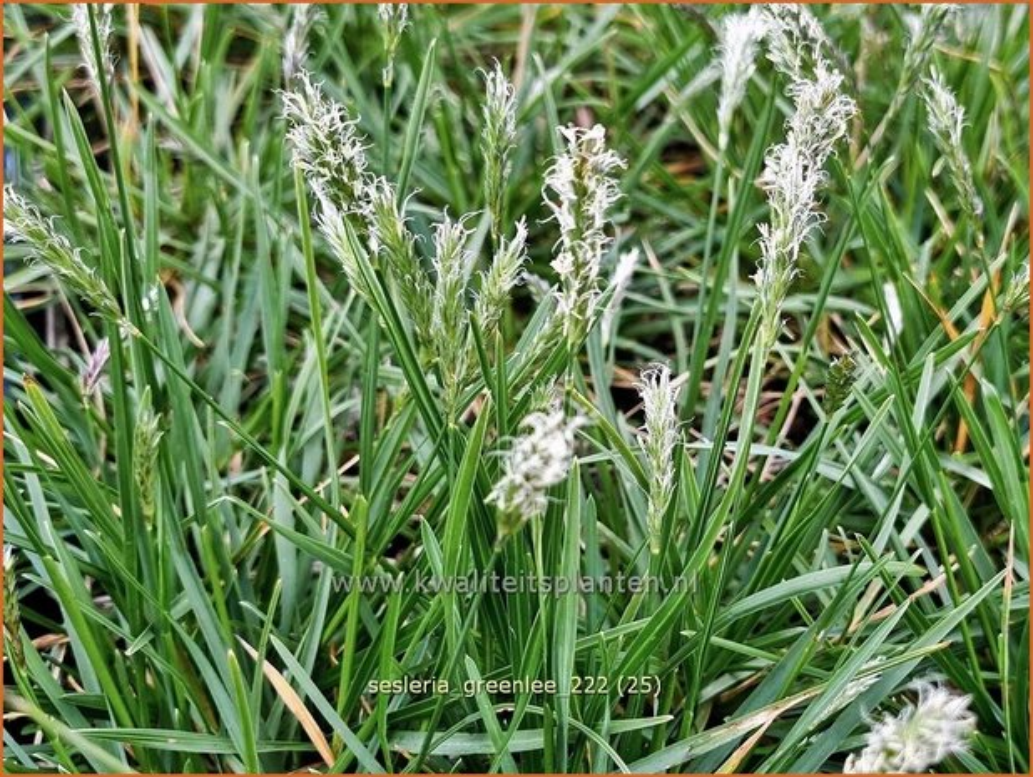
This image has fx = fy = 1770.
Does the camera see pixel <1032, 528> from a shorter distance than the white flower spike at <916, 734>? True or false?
false
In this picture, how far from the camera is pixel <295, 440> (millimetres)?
Approximately 489mm.
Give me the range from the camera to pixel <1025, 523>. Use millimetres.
The depth is 440mm.
